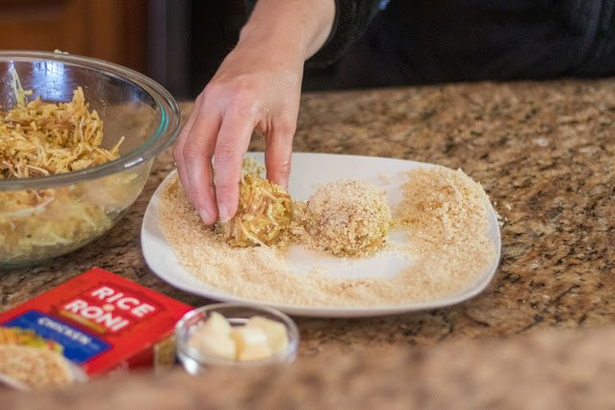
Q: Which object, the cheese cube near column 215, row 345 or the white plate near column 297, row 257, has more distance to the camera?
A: white plate
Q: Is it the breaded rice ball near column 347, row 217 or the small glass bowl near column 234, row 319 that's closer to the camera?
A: small glass bowl
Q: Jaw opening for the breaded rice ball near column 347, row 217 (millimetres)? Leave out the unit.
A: 65
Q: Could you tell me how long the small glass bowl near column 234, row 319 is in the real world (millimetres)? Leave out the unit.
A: 79
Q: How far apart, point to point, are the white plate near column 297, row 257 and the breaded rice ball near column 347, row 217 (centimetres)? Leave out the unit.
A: 4.9
